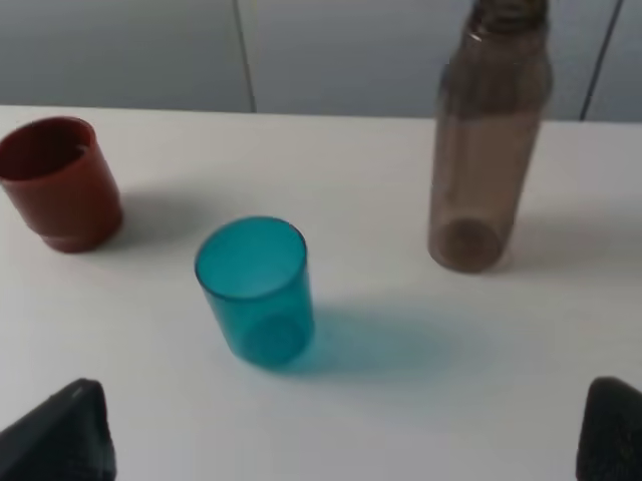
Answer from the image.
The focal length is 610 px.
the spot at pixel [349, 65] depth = 682mm
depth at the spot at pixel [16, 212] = 554mm
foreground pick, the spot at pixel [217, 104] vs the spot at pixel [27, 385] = the spot at pixel [27, 385]
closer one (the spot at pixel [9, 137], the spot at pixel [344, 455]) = the spot at pixel [344, 455]
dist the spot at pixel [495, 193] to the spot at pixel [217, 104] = 465mm
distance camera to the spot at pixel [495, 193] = 389mm
